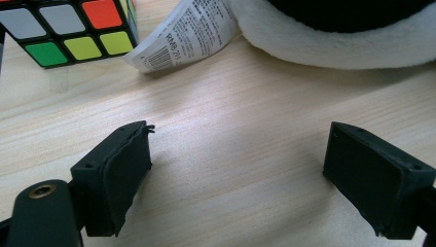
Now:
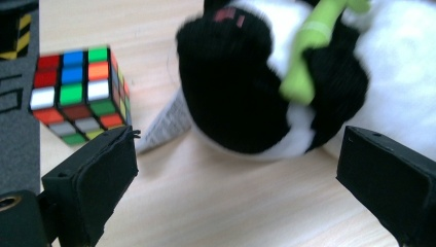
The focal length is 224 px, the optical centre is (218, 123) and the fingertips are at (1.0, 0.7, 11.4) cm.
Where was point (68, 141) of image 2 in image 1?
[42, 61]
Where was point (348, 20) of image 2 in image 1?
out of view
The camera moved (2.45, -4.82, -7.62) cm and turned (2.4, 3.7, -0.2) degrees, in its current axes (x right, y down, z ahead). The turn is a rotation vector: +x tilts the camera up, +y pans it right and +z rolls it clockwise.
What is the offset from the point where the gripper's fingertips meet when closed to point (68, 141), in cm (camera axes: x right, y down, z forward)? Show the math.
Same point in image 1: (42, 61)
Lens distortion: small
Corrected for the turn = (42, 61) rotated by (-2.4, -3.7, 0.2) degrees = (20, 67)
Parallax in y = 67 - 141 = -74 px
Pixels from centre = 67 - 123 = -56 px
Depth = (focal length × move down - pixels from centre × move ahead) / parallax = (224 × (-4.82) - (-56) × (-7.62)) / (-74) = (-1079.68 - 426.72) / (-74) = -1506.4 / (-74) = 20.4 cm
Right of the camera = (x - centre x) × depth / focal length = (68 - 218) × 20.4 / 224 = -13.7 cm
Down from the camera = (y - centre y) × depth / focal length = (141 - 123) × 20.4 / 224 = 1.6 cm
From the fingertips = (right, down, depth) - fingertips = (-13.7, 1.6, 20.4) - (1.0, 0.7, 11.4) = (-14.7, 0.9, 9.0) cm
Between the fingers? no
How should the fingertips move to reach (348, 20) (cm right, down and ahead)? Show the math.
Same point in image 1: out of view, so can't triangulate
Estimated depth ≈ 14.9 cm
Right of the camera ≈ 8.8 cm
Down from the camera ≈ -7.0 cm
From the fingertips = (right, down, depth) - fingertips = (8.8, -7.0, 14.9) - (1.0, 0.7, 11.4) = (7.8, -7.7, 3.5) cm
Between the fingers? no
